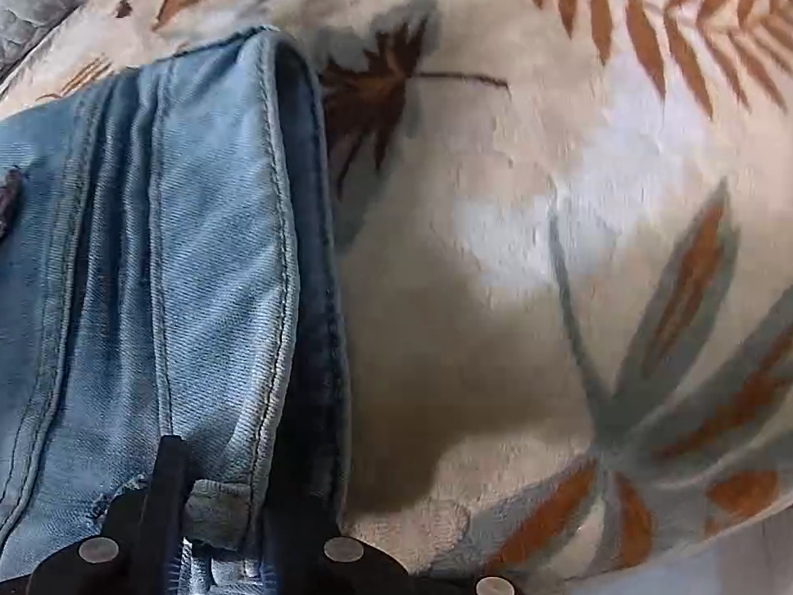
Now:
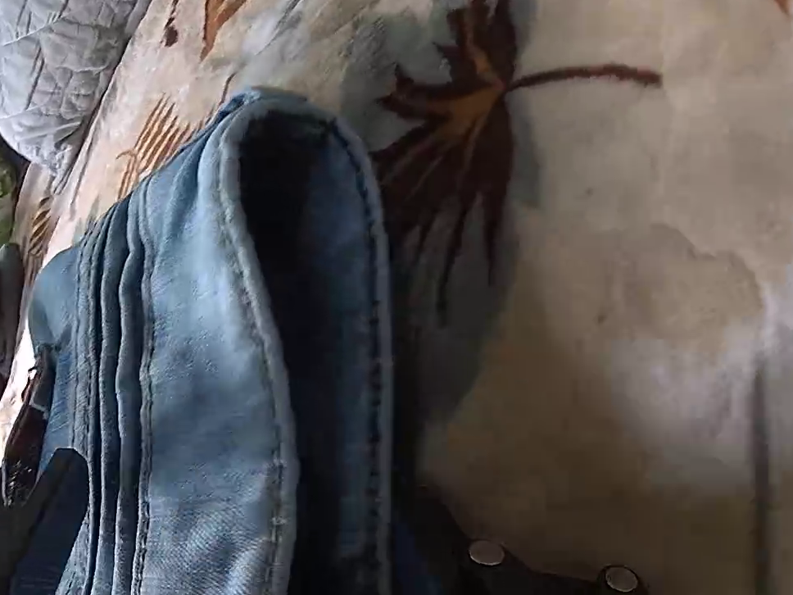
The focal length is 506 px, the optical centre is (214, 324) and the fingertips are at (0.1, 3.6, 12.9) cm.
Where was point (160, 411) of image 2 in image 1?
[169, 214]
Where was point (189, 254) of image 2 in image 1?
[212, 103]
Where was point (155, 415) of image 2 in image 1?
[163, 218]
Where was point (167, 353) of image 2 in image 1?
[178, 172]
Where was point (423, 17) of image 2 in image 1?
[359, 33]
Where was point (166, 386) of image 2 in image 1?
[176, 196]
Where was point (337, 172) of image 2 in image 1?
[300, 95]
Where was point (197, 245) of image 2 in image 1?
[224, 97]
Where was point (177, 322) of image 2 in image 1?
[187, 150]
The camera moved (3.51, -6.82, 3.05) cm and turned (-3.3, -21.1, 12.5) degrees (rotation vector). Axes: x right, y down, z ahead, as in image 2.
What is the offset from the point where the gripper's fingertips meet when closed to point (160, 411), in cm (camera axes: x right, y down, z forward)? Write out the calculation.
In image 1: (169, 214)
Lens distortion: small
Corrected for the turn = (169, 214) rotated by (3.3, 21.1, -12.5) degrees = (331, 171)
Shift in y = 171 - 411 = -240 px
Pixels from centre = 171 - 324 = -153 px
Depth = (focal length · move down - pixels from centre · move ahead) / shift = (506 · (-6.82) - (-153) · 3.05) / (-240) = (-3450.92 - (-466.65)) / (-240) = -2984.27 / (-240) = 12.4 cm
Right of the camera = (x - centre x) · depth / focal length = (160 - 214) · 12.4 / 506 = -1.3 cm
Down from the camera = (y - centre y) · depth / focal length = (411 - 324) · 12.4 / 506 = 2.1 cm
Offset = (right, down, depth) - fingertips = (-1.3, 2.1, 12.4) - (0.1, 3.6, 12.9) = (-1.4, -1.5, -0.5) cm
Would the fingertips close on that exact spot? maybe
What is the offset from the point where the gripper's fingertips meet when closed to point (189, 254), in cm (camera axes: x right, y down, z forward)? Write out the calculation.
In image 1: (212, 103)
Lens distortion: too large to triangulate
Depth ≈ 11.3 cm
Right of the camera = (x - centre x) · depth / focal length = (189 - 214) · 11.3 / 506 = -0.6 cm
Down from the camera = (y - centre y) · depth / focal length = (254 - 324) · 11.3 / 506 = -1.6 cm
Offset = (right, down, depth) - fingertips = (-0.6, -1.6, 11.3) - (0.1, 3.6, 12.9) = (-0.7, -5.2, -1.6) cm
Would the fingertips close on that exact spot? no
